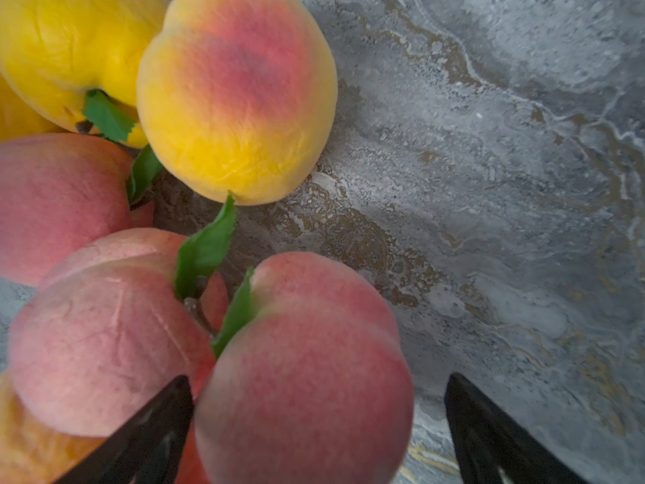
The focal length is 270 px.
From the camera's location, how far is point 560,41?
11.8 centimetres

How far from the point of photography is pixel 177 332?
9.8 centimetres

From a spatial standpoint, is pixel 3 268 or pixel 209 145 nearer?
pixel 209 145

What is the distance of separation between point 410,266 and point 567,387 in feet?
0.257

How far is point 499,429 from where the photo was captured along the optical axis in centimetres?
7.1

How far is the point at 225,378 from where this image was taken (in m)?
0.076

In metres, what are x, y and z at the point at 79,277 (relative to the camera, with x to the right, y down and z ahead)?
(-0.086, 0.012, 0.096)

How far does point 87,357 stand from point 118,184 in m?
0.084

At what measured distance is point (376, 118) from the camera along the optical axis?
13.9cm

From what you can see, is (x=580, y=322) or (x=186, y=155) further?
(x=580, y=322)

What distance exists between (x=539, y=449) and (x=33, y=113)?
0.818ft

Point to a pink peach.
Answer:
(302, 326)

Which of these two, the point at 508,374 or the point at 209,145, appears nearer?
the point at 209,145

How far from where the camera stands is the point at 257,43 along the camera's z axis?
0.274 ft

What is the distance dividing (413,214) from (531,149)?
0.186 ft

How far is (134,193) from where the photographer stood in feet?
0.471

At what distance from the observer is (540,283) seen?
12.0cm

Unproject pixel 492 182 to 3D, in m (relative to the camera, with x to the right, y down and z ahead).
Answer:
(0.078, -0.026, 0.125)
